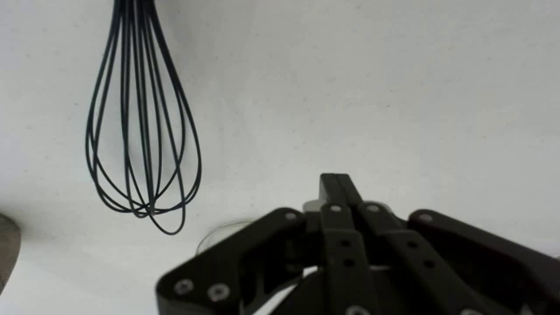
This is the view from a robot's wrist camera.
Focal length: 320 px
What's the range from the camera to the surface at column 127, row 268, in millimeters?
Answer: 313 millimeters.
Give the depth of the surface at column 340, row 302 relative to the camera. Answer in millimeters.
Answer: 72 millimeters.
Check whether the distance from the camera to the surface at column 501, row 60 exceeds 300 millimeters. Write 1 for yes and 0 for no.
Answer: 0
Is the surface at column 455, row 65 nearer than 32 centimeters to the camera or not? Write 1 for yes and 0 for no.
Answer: 1
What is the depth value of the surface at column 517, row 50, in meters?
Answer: 0.184 meters.
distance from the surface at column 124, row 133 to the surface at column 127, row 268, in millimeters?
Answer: 177 millimeters.
